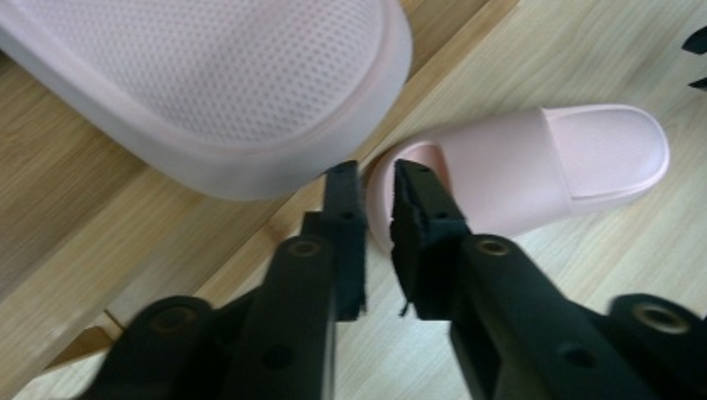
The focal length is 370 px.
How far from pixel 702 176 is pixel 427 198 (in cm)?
37.6

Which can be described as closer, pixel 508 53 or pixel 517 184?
pixel 517 184

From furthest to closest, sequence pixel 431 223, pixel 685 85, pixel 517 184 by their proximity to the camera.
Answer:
1. pixel 685 85
2. pixel 517 184
3. pixel 431 223

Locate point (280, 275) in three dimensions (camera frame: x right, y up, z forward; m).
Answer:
(-0.014, -0.015, 0.070)

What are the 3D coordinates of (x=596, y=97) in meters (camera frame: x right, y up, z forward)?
(0.225, 0.095, 0.337)

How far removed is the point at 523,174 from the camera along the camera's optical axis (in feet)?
0.811

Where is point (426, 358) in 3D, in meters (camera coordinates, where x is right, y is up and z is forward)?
(0.058, -0.127, 0.291)

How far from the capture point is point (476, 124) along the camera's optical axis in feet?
0.921

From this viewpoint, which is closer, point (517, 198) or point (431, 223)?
point (431, 223)

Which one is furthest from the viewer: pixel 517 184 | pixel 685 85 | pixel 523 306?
pixel 685 85

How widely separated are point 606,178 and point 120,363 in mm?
340

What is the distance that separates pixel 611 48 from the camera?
0.346m

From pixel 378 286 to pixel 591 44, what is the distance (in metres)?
0.303

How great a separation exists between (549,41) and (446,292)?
347mm

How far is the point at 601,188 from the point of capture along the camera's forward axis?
0.292m

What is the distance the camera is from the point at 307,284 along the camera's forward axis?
6.8 centimetres

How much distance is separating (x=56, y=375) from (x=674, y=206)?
52.7 cm

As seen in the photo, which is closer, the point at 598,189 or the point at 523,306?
the point at 523,306

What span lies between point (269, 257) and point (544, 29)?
0.328 metres

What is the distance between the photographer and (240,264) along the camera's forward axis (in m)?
0.290

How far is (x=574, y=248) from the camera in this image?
0.312 meters

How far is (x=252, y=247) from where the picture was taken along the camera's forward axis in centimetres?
29.2

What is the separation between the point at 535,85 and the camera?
33.6 centimetres
